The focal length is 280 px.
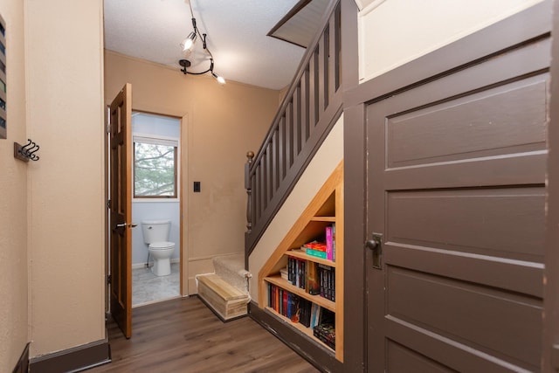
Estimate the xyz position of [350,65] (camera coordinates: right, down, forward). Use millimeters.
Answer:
(410, -694, 1601)

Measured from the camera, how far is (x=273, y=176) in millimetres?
2410

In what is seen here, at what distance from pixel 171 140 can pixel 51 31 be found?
298 cm

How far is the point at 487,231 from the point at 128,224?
2.33 meters

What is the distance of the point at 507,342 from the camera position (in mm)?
1000

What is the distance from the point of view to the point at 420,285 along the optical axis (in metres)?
1.27

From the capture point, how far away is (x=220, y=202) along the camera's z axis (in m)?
3.50

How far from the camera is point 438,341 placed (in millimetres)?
1201

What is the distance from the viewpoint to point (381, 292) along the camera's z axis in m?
1.45

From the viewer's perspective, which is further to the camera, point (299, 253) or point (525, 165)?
point (299, 253)

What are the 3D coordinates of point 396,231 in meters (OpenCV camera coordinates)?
(0.58, 0.22, 1.38)

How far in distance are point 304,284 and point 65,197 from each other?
1.79 metres

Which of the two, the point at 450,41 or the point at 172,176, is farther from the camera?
the point at 172,176

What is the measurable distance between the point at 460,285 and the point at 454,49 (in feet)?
3.12

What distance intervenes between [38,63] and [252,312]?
8.24 feet

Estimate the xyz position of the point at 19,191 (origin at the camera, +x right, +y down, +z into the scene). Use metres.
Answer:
(-1.45, 0.03, 1.55)

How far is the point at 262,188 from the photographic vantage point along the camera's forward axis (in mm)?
2578

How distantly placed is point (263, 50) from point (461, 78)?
7.15ft

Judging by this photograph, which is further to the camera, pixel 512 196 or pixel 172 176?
pixel 172 176

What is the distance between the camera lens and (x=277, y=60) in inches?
122

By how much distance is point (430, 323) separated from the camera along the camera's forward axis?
1.24m

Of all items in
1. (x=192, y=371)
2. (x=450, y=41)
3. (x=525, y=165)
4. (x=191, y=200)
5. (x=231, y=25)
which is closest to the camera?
(x=525, y=165)

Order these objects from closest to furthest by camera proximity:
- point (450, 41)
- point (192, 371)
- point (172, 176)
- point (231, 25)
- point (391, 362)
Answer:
point (450, 41)
point (391, 362)
point (192, 371)
point (231, 25)
point (172, 176)
